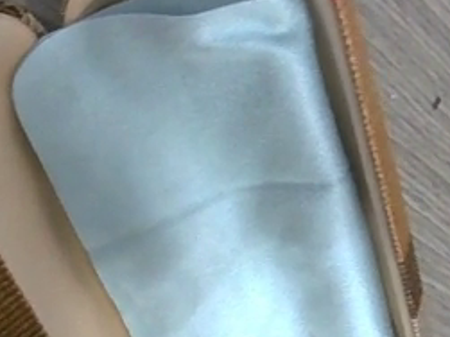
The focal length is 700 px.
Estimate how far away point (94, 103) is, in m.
0.15
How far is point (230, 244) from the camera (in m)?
0.16
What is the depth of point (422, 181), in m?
0.22
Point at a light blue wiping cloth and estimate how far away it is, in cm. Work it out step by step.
Location: (174, 112)
Endpoints: (94, 264), (355, 192)
Size in the image = √((355 − 94)² + (264 − 192)²) = 271 px
Physical size ≈ 6.2 cm
Depth = focal length × physical size / size in the image = 700 × 6.2 / 271 = 16.0 cm
